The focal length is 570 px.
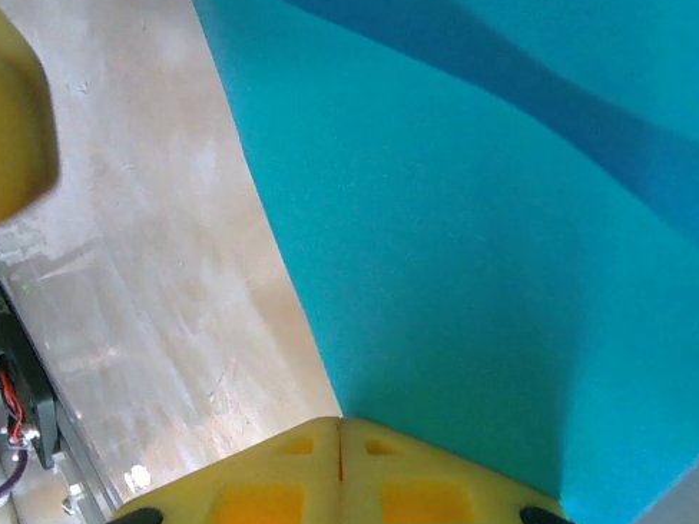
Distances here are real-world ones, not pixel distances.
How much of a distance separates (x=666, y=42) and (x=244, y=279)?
0.281ft

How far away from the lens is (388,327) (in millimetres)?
81

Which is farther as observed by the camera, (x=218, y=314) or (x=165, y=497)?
(x=218, y=314)

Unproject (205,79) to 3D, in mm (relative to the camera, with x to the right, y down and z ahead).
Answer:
(-28, -35, 106)

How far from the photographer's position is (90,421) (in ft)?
0.834

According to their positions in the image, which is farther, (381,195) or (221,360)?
(221,360)

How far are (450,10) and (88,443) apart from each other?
276mm

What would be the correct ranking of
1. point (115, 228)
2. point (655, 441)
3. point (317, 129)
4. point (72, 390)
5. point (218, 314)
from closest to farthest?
1. point (655, 441)
2. point (317, 129)
3. point (218, 314)
4. point (115, 228)
5. point (72, 390)

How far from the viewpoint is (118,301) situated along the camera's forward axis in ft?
0.595

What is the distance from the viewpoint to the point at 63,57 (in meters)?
0.166

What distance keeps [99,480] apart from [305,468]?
0.241 meters

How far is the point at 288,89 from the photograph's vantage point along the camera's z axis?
8.6 centimetres

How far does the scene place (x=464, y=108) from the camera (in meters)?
0.062

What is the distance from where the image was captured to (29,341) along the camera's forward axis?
1.098 feet

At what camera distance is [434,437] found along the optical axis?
80 millimetres

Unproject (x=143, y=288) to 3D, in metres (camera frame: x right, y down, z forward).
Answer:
(-0.059, 0.007, 0.160)

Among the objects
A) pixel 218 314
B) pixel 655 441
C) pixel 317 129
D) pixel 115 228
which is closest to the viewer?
pixel 655 441

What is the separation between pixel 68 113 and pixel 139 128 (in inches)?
2.26

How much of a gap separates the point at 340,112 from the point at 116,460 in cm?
21.0

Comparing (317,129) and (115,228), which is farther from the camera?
(115,228)

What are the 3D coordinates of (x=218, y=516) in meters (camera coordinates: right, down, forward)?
(-0.016, 0.031, 0.069)

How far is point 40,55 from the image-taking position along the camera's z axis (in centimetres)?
18.3
